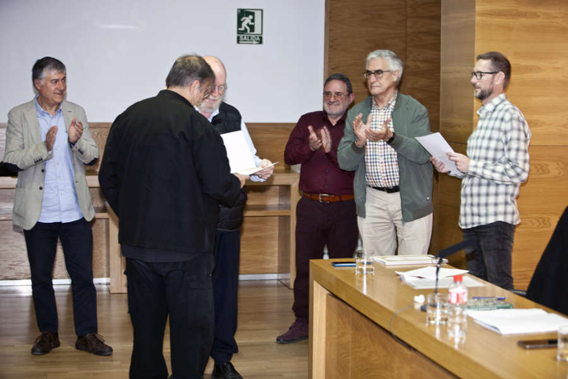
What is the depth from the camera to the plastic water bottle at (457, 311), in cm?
210.5
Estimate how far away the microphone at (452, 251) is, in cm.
223.4
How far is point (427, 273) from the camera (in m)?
2.773
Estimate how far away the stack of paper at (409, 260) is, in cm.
304.9
